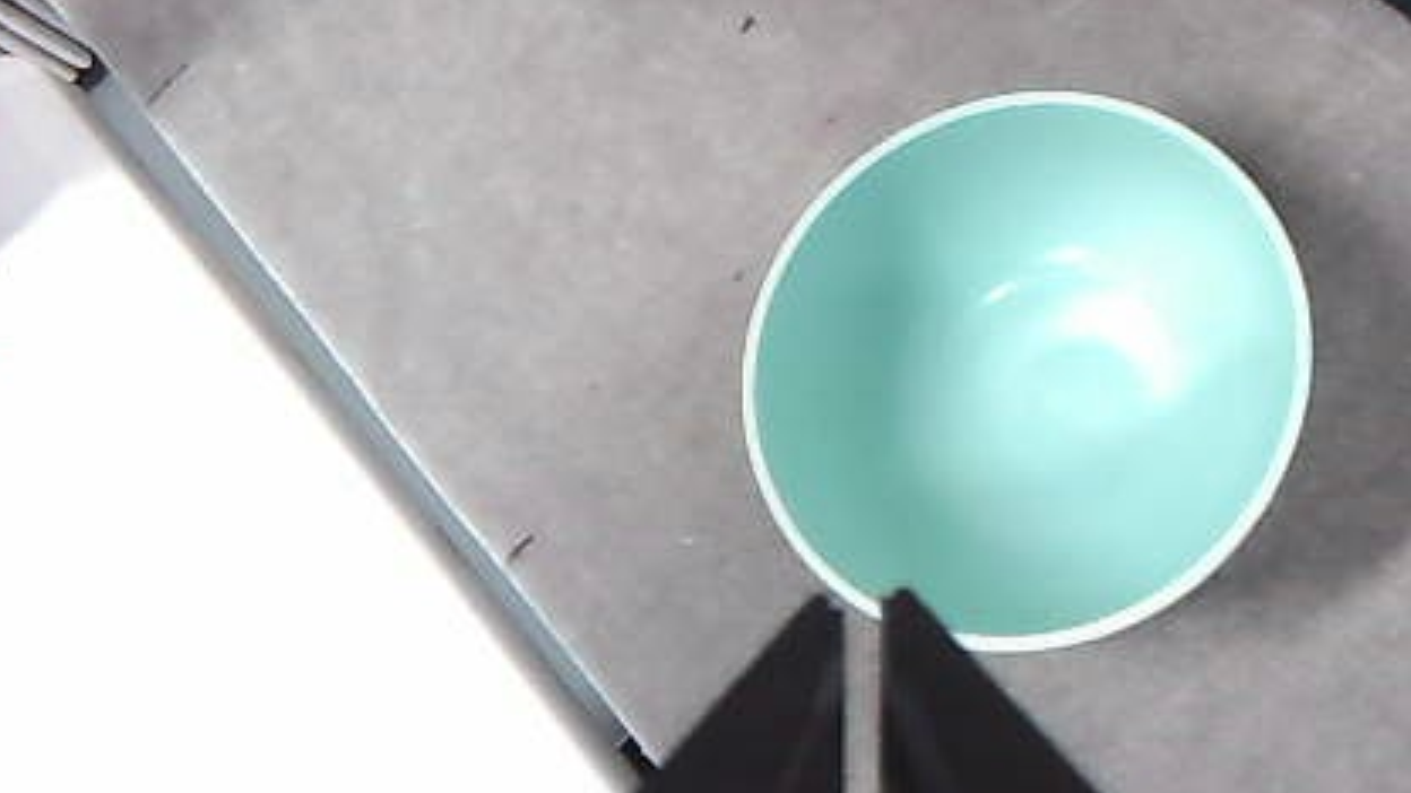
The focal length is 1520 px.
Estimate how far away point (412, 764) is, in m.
0.392
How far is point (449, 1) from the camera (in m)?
0.480
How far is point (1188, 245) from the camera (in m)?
0.344
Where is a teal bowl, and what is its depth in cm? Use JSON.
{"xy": [1026, 347], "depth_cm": 37.1}
